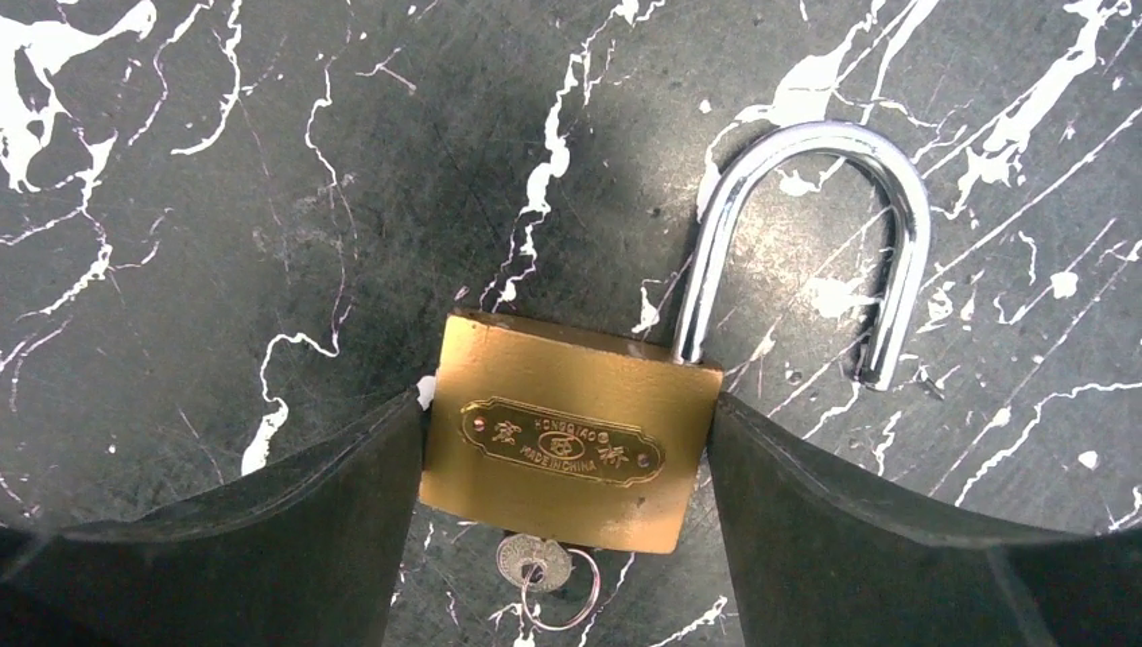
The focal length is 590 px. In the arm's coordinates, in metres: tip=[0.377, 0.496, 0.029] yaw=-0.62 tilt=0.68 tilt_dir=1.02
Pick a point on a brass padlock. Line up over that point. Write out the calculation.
Brass padlock: at (567, 453)
Going straight down, the gripper lands at: (541, 398)
Error right in the image ≈ 0.007 m
Error up in the image ≈ -0.008 m
Image right, in the arm's axes = (cos(yaw), sin(yaw)) = (cos(-0.62), sin(-0.62)) = (0.814, -0.581)
Image up, in the arm's axes = (-sin(yaw), cos(yaw)) = (0.581, 0.814)
Move = error right · image right + error up · image up = 0.007 · (0.814, -0.581) + (-0.008) · (0.581, 0.814) = (0.001, -0.011) m
Target = tip + move = (0.377, 0.496) + (0.001, -0.011) = (0.378, 0.485) m
Distance to move = √(0.001² + (-0.011)²) = 0.011 m
Lined up to begin with (within 0.02 m)? 0.011 < 0.02, so yes
